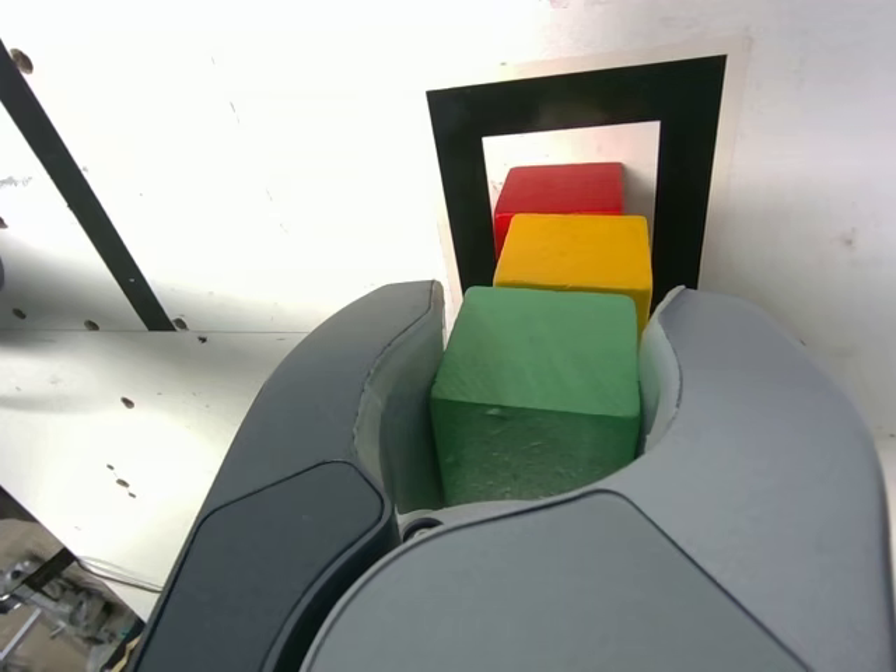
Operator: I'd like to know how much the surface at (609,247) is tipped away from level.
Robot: 87 degrees
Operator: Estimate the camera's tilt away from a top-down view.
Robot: 41 degrees
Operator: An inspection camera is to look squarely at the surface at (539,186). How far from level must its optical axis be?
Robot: 0 degrees
